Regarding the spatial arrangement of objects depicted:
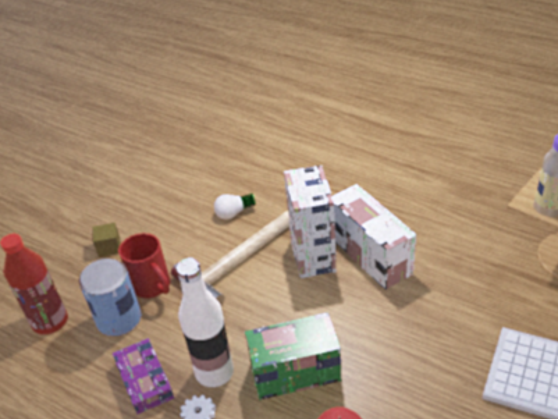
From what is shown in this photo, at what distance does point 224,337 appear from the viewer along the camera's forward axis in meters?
1.026

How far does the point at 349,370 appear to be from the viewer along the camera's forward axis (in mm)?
1073

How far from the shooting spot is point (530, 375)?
1.022m

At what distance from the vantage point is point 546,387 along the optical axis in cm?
100.4

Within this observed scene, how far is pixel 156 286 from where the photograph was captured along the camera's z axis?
1.204m

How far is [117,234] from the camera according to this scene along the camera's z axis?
130.5 cm

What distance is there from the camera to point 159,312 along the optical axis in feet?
3.910

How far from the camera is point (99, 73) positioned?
5.833ft

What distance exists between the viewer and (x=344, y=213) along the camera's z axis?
1.201m

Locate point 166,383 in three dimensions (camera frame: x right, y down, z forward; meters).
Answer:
(-0.166, 0.256, 1.050)

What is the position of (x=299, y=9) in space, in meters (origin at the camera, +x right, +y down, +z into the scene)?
(0.054, -0.518, 1.936)
